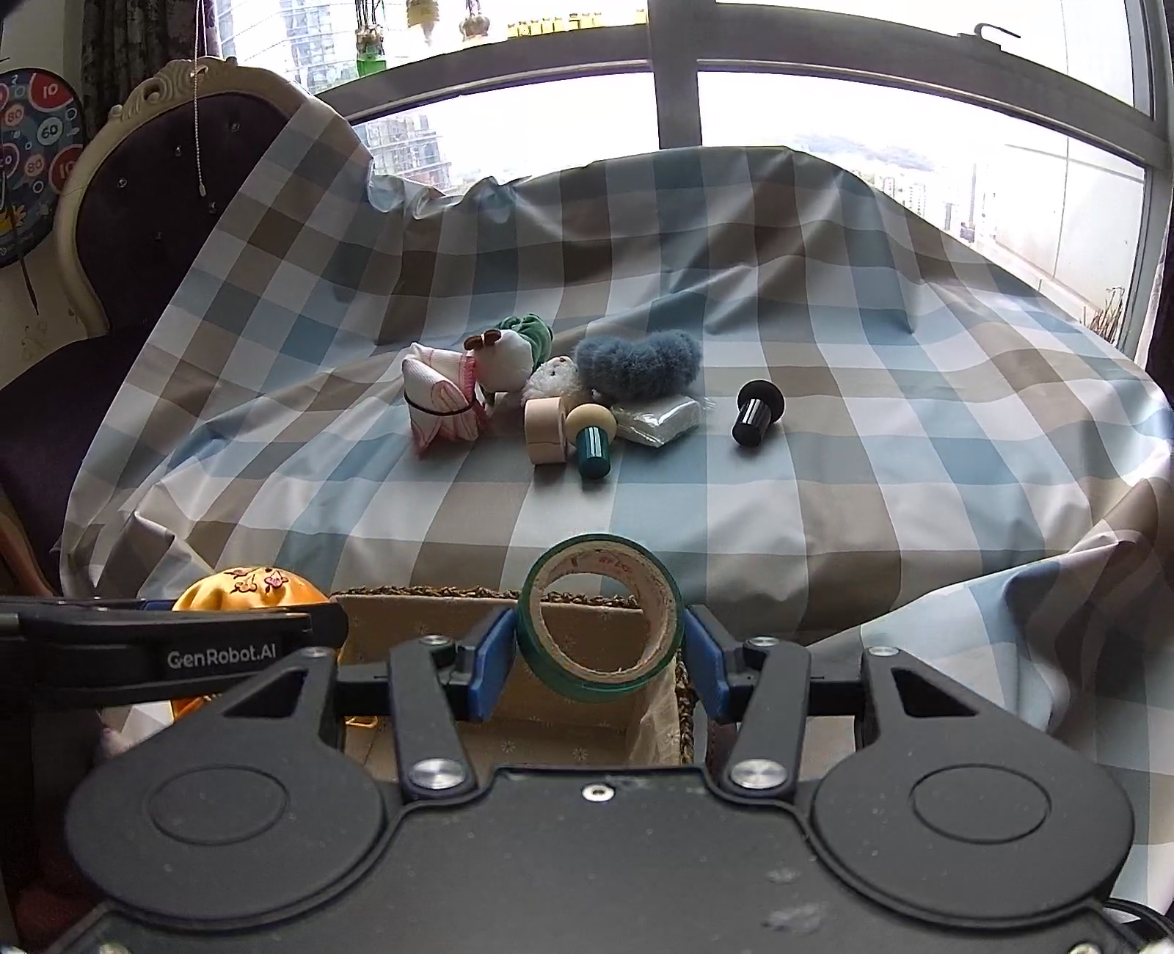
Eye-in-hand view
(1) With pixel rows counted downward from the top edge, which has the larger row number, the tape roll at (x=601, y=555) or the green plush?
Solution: The tape roll.
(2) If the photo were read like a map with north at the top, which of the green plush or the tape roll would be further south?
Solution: The tape roll.
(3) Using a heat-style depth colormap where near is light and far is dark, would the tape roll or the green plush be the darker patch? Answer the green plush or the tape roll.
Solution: The green plush.
